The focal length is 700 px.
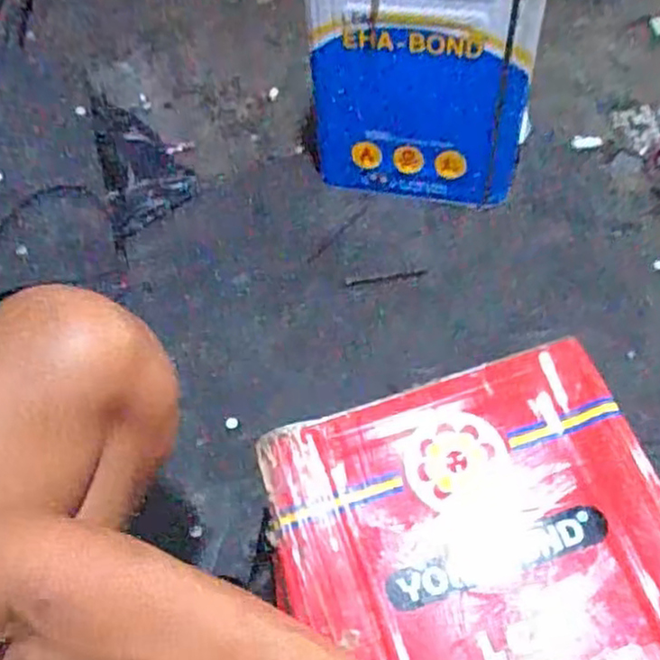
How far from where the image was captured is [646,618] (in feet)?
1.274

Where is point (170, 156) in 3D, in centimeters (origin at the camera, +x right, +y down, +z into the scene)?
(-20.8, -21.8, 96.5)

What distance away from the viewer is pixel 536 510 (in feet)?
1.425

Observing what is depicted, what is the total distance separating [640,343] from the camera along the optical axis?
2.383 ft

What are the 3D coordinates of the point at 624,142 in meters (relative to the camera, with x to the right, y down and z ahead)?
(0.373, -0.227, 0.922)

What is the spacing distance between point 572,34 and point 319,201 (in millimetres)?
477

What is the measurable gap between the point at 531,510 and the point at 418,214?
50.8 cm

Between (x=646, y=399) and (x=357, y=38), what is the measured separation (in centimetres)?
46.3

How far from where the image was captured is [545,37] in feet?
3.571

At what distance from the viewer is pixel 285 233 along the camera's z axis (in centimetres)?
94.9

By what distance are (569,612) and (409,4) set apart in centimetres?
56.3

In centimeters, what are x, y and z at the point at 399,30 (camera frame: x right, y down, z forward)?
(6.9, -28.4, 73.1)

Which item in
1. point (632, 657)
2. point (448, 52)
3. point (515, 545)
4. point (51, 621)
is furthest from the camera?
point (448, 52)

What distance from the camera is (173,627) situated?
0.326 meters

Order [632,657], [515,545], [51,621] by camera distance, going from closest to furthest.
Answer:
1. [51,621]
2. [632,657]
3. [515,545]

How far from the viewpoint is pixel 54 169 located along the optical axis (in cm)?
92.4

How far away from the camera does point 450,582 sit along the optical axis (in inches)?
16.66

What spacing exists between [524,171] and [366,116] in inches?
7.91

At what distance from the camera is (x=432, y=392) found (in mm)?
470

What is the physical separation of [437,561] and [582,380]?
154 millimetres

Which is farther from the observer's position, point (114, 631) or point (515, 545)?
point (515, 545)

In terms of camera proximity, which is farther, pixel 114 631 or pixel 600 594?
pixel 600 594
